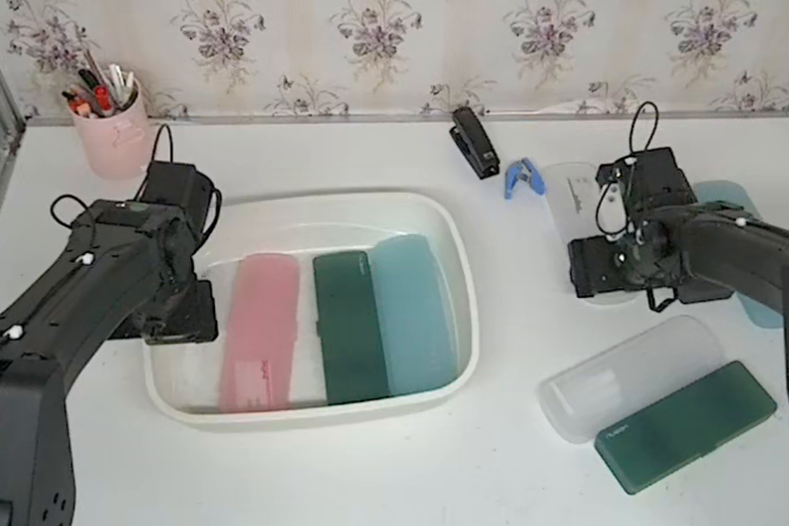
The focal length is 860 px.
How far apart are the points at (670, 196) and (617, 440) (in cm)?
26.1
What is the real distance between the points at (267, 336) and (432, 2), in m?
0.481
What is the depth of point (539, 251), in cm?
109.7
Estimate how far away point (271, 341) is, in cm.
99.3
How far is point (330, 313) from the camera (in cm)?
99.4
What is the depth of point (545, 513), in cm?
87.9
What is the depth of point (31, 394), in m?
0.473
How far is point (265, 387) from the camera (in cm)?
94.4
